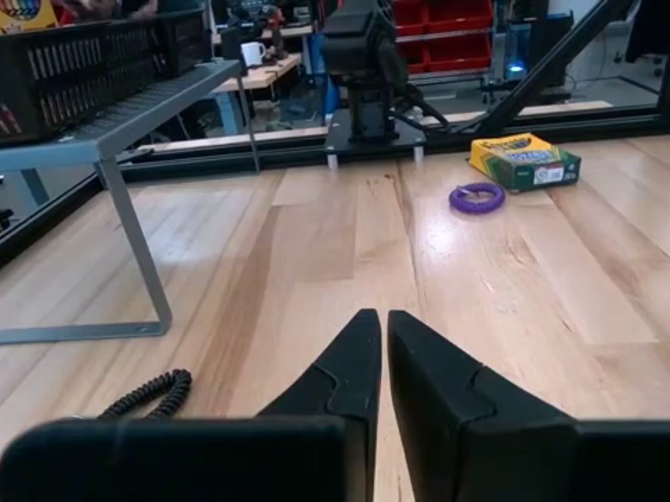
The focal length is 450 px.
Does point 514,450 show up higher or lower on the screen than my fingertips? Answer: lower
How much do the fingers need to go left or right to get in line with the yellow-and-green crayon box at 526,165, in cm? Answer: 16.6 cm right
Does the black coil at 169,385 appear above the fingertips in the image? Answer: no
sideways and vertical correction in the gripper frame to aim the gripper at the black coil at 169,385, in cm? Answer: 11.1 cm left, then 10.5 cm down
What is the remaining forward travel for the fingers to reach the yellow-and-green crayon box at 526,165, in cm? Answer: about 34.3 cm
